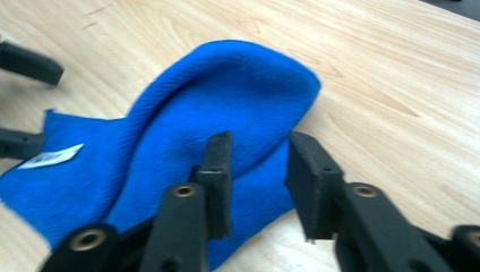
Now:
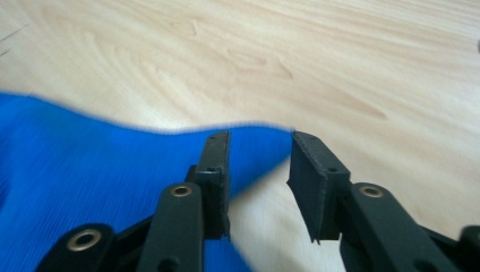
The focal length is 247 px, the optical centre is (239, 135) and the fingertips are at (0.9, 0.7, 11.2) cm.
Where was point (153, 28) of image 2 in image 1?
[223, 23]
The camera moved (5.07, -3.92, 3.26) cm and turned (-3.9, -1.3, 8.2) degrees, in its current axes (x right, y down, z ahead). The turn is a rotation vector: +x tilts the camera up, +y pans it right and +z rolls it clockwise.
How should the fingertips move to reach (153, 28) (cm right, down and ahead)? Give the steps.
In image 1: (223, 23)
Lens distortion: small
Corrected for the turn = (223, 23) rotated by (3.9, 1.3, -8.2) degrees = (211, 6)
Parallax in x = 211 - 153 = 58 px
Pixels from centre = 211 - 239 = -28 px
Depth = (focal length * move right - pixels from centre * move ahead) / parallax = (247 * 5.07 - (-28) * 3.26) / 58 = (1252.29 - (-91.28)) / 58 = 1343.57 / 58 = 23.2 cm
Right of the camera = (x - centre x) * depth / focal length = (153 - 239) * 23.2 / 247 = -8.1 cm
Down from the camera = (y - centre y) * depth / focal length = (28 - 135) * 23.2 / 247 = -10.1 cm
From the fingertips = (right, down, depth) - fingertips = (-8.1, -10.1, 23.2) - (0.9, 0.7, 11.2) = (-9.0, -10.8, 12.0) cm
Between the fingers? no
